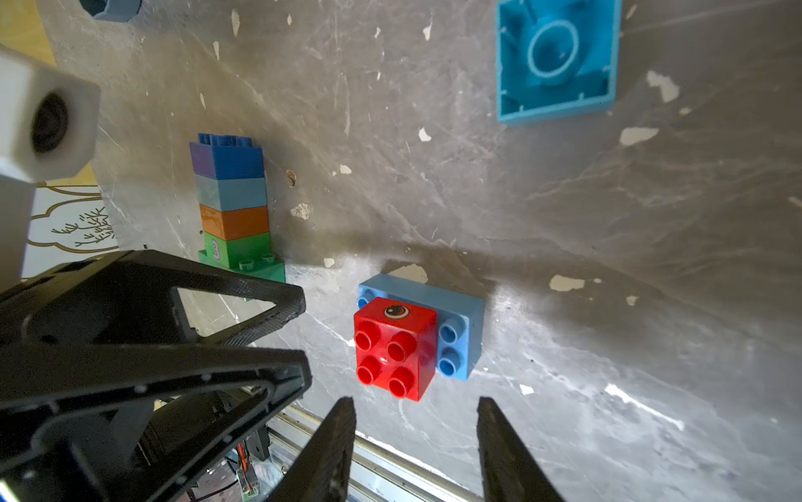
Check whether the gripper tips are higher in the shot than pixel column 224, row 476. yep
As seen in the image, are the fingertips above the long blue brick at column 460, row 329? nope
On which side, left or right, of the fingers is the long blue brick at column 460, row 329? right
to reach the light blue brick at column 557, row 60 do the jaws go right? yep
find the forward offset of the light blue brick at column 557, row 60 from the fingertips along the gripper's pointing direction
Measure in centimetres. 3.9
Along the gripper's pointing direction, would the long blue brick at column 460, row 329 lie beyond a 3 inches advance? nope
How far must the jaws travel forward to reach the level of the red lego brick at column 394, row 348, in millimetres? 26
